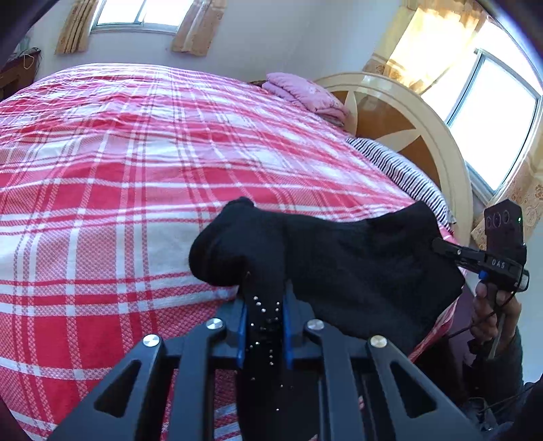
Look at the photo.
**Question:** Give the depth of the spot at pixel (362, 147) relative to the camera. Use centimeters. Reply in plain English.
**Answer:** Looking through the camera, the spot at pixel (362, 147) is about 84.6 cm away.

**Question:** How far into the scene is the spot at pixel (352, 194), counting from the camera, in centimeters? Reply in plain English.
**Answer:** The camera sees the spot at pixel (352, 194) at a depth of 35.8 cm.

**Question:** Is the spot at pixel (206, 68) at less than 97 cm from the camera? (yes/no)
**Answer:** no

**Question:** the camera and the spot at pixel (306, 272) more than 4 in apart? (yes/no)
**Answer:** yes

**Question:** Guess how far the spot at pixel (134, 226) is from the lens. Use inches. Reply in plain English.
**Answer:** The z-distance from the camera to the spot at pixel (134, 226) is 5.5 in.

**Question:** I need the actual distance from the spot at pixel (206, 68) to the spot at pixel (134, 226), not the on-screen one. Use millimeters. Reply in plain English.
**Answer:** The spot at pixel (134, 226) lies at a distance from the spot at pixel (206, 68) of about 2214 mm.

